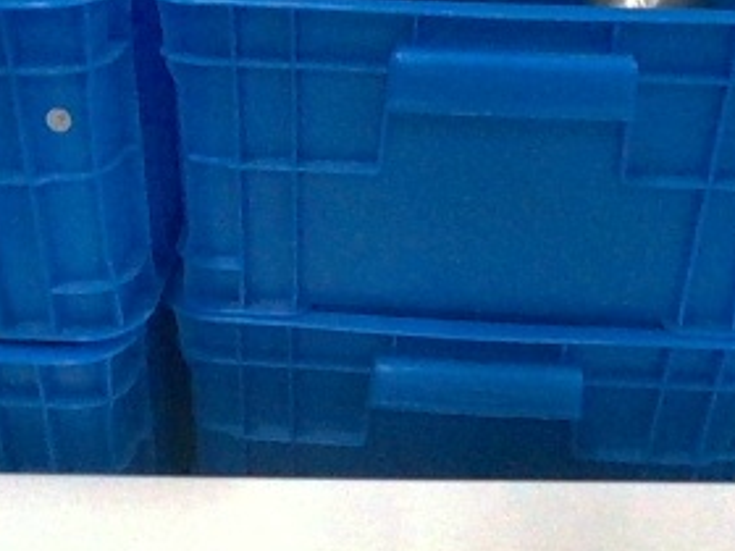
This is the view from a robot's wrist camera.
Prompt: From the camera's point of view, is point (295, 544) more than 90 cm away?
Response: No.

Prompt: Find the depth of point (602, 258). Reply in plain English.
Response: About 50.0 cm from the camera.

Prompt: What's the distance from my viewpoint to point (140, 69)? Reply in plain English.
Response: 47.2 cm.

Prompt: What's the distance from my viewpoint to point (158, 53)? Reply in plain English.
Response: Roughly 48.9 cm from the viewpoint.

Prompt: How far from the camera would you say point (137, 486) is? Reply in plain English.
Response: Around 48.5 cm.

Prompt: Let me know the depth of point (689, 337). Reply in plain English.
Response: The camera is 51.4 cm from point (689, 337).

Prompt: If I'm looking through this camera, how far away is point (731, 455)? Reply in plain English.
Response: Somewhere near 55.4 cm.

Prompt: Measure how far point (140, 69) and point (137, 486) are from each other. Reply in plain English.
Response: About 19.0 cm, straight-line.

